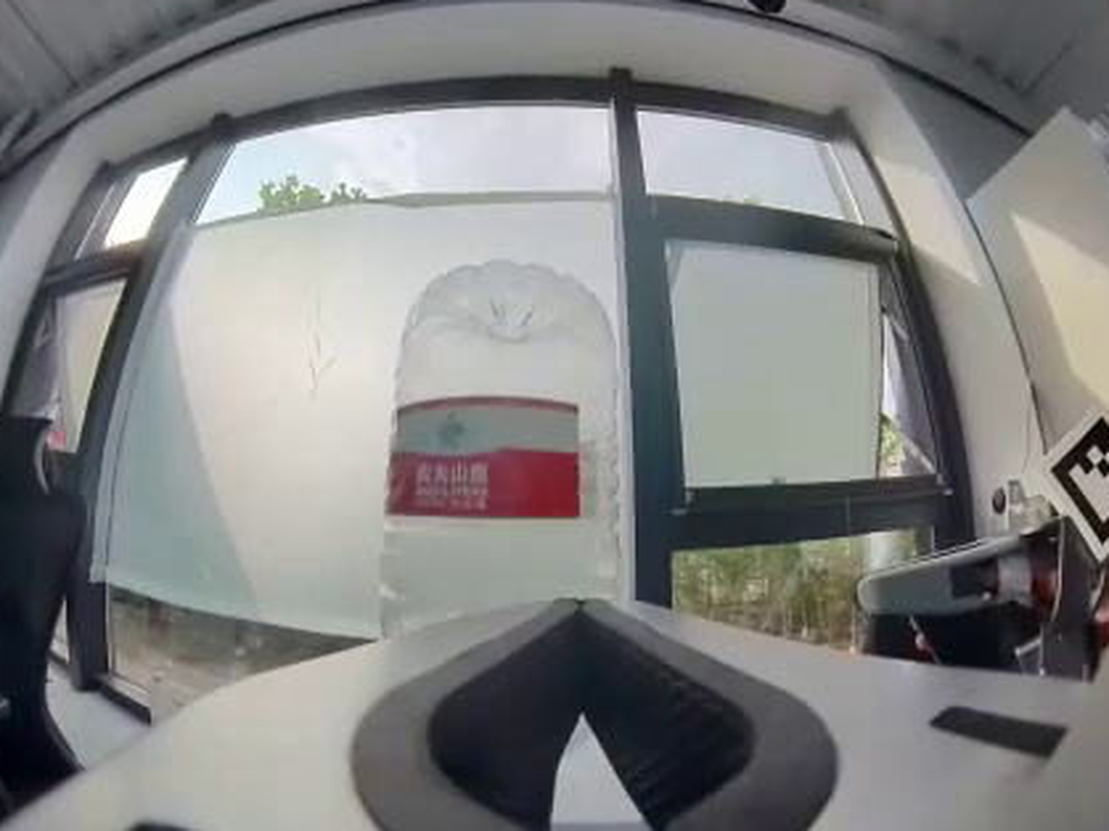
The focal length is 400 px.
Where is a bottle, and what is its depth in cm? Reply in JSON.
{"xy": [501, 464], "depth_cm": 31.5}
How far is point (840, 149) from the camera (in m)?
1.24
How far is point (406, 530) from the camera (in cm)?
31.4
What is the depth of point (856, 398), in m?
1.00
